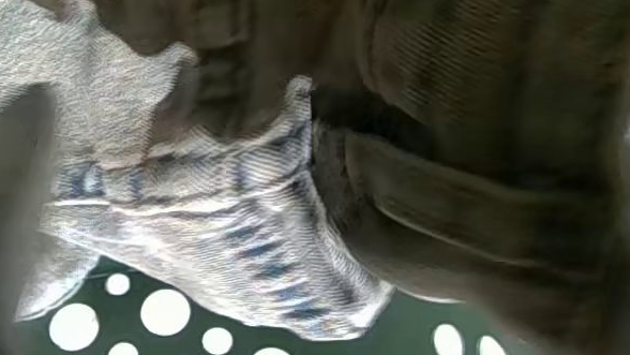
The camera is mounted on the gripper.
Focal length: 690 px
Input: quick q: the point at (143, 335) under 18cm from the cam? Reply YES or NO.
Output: NO
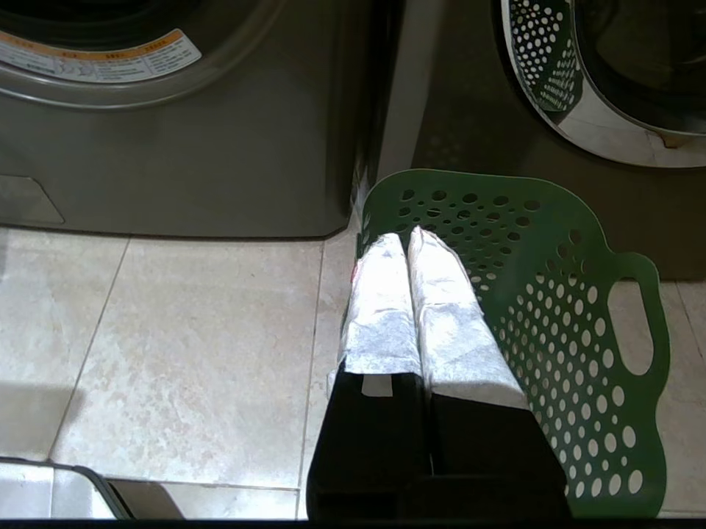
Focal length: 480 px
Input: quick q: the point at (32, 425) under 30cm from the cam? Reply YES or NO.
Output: NO
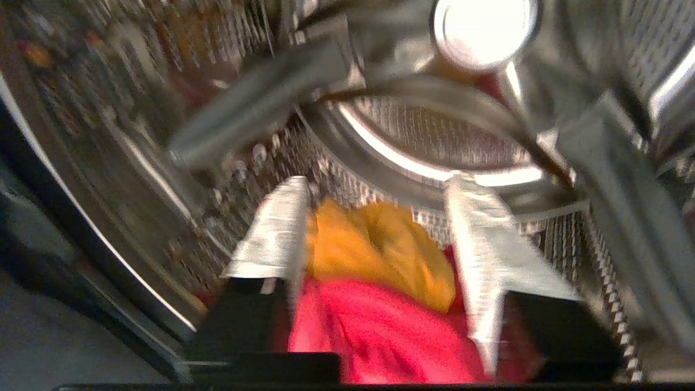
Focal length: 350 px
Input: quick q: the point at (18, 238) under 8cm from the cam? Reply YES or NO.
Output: NO
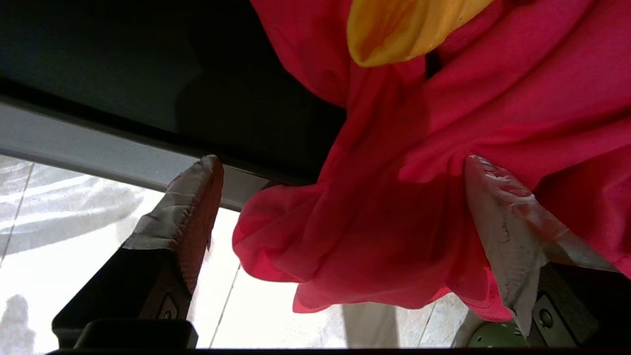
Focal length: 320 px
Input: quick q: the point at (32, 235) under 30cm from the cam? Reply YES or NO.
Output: NO
